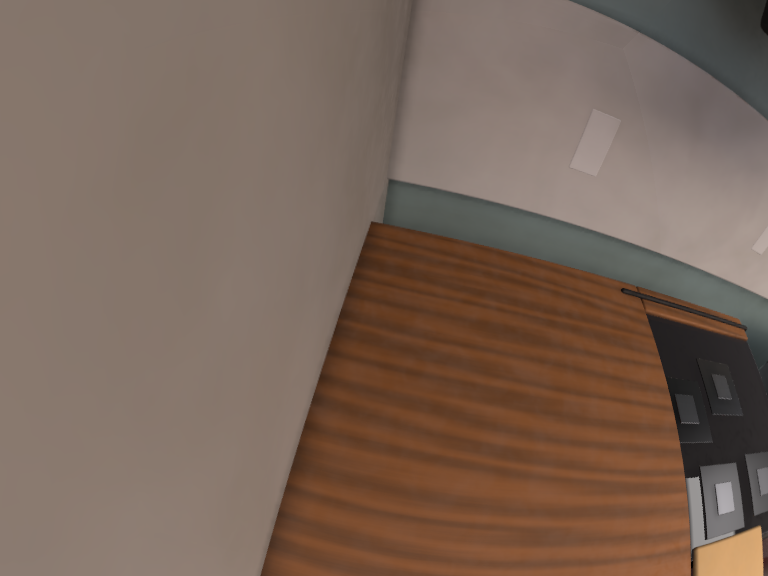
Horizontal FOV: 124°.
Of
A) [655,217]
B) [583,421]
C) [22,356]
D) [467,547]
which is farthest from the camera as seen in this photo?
[655,217]

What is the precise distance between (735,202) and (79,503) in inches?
61.47

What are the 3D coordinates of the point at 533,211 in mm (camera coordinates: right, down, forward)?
(473, -242, 1035)

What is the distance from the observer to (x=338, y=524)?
16.97 inches

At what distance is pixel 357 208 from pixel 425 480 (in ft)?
1.565

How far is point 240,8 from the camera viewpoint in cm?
12.3

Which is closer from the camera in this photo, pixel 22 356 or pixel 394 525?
pixel 22 356

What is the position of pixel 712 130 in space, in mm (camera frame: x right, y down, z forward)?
(982, -471, 655)

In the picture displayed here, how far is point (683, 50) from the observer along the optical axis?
57.8cm

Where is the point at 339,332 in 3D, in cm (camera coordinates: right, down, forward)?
(-8.4, 8.4, 65.9)

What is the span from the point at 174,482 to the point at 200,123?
0.189 m

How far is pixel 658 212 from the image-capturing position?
910 millimetres

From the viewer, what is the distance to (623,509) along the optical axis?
1.483 ft

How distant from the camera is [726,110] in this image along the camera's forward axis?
59.3cm

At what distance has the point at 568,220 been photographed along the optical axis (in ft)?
3.371

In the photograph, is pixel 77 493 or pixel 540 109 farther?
pixel 540 109

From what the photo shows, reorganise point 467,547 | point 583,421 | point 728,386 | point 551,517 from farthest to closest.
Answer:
point 728,386
point 583,421
point 551,517
point 467,547

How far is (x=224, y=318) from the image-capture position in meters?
0.202

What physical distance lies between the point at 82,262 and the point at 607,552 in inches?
29.02

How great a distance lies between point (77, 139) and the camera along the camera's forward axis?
0.228 feet

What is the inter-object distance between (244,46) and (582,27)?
0.890 meters

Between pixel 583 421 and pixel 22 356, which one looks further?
pixel 583 421

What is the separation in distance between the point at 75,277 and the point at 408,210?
117.5 centimetres
